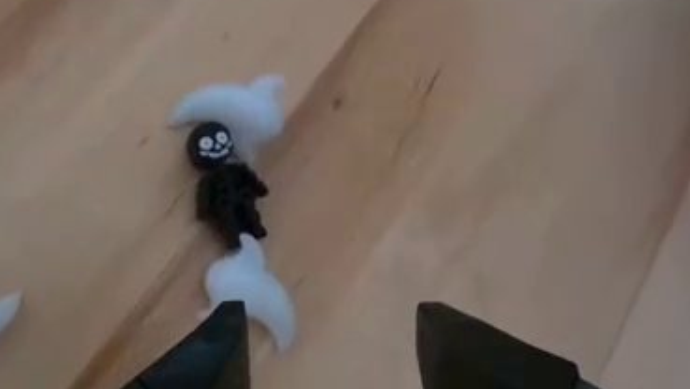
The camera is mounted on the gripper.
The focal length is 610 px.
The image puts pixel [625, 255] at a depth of 22.8 cm.
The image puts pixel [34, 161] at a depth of 15.2 cm.
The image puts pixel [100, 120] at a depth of 16.1 cm.
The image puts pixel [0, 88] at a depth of 15.2 cm.
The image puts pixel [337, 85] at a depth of 19.4 cm.
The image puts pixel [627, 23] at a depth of 25.3 cm.
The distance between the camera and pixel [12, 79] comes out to 15.4 cm.
